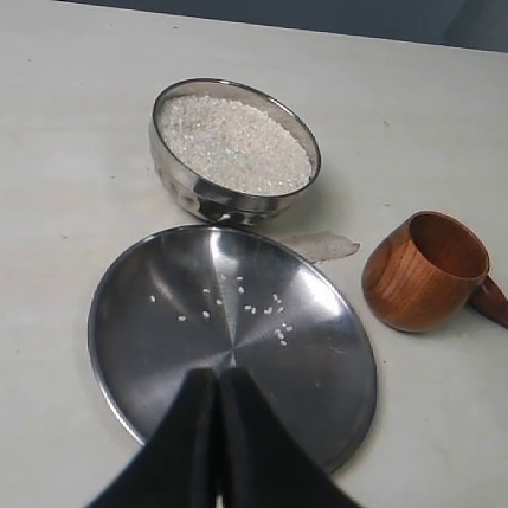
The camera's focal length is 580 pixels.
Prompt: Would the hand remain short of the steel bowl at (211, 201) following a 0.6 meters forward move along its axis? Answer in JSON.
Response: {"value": false}

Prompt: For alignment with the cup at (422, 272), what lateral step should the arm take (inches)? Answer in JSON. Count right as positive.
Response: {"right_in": 5.9}

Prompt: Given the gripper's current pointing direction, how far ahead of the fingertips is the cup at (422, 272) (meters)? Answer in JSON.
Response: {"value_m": 0.292}

